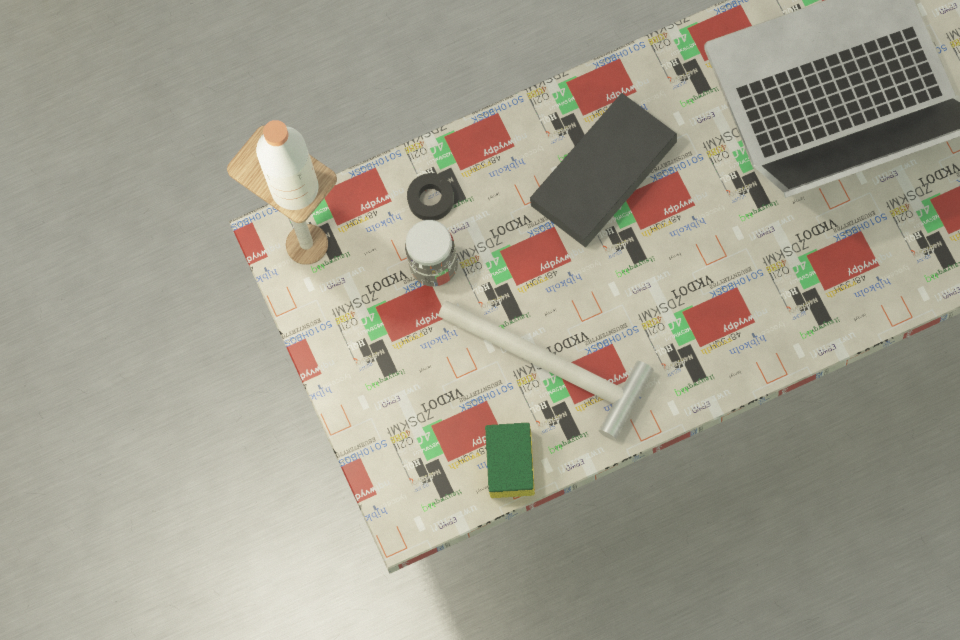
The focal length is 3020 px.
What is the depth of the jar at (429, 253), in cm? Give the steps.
True size: about 6.6 cm
Endpoints: (407, 259), (454, 247)
Apparent size = sqrt((454 - 407)^2 + (259 - 247)^2) = 49 px
Depth = focal length * true size / apparent size = 3020 * 6.6 / 49 = 406.8 cm
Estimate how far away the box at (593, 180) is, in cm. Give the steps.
True size: about 20.5 cm
Endpoints: (555, 224), (650, 115)
Apparent size = sqrt((650 - 555)^2 + (224 - 115)^2) = 145 px
Depth = focal length * true size / apparent size = 3020 * 20.5 / 145 = 427.0 cm
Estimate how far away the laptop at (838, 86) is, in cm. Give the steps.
True size: about 30.0 cm
Endpoints: (735, 123), (937, 52)
Apparent size = sqrt((937 - 735)^2 + (123 - 52)^2) = 214 px
Depth = focal length * true size / apparent size = 3020 * 30.0 / 214 = 423.4 cm
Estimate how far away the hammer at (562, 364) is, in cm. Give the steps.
True size: about 29.7 cm
Endpoints: (445, 301), (634, 404)
Apparent size = sqrt((634 - 445)^2 + (404 - 301)^2) = 215 px
Depth = focal length * true size / apparent size = 3020 * 29.7 / 215 = 417.2 cm
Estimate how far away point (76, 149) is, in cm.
508.4
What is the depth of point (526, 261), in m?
4.163
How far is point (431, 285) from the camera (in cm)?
415.1
